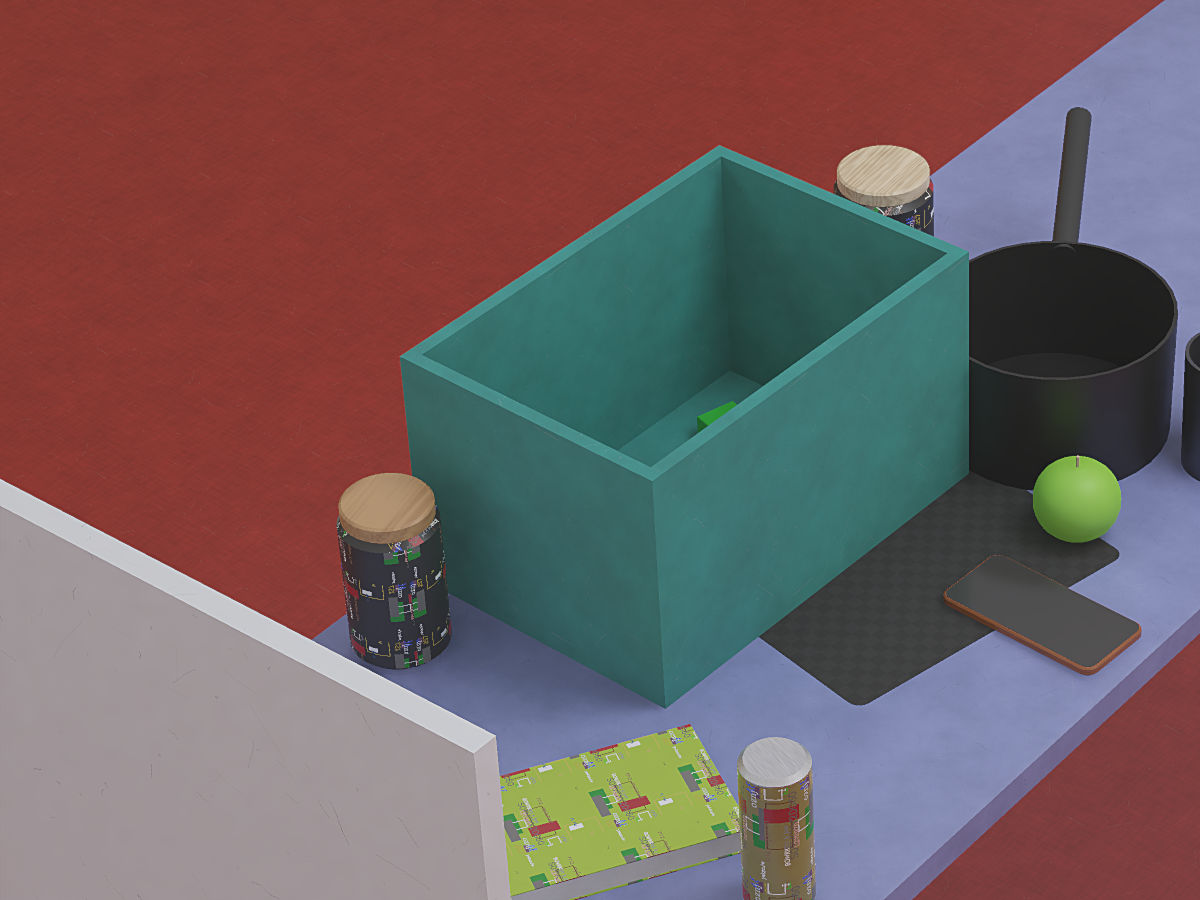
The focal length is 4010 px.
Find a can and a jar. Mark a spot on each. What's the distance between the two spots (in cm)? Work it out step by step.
Can: at (776, 820), depth ≈ 283.0 cm
Jar: at (393, 571), depth ≈ 307.6 cm
Offset across the image ≈ 32.9 cm
Depth offset = 307.6 - 283.0 = 24.6 cm
Total distance = √(offset across the image² + depth offset²) = √(32.9² + 24.6²) = 41.1 cm
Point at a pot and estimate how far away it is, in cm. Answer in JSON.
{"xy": [1066, 334], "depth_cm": 341.5}
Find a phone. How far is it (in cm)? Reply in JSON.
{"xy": [1042, 614], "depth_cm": 314.0}
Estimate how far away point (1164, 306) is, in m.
3.32
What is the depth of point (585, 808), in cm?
296.7
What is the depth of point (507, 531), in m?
3.12
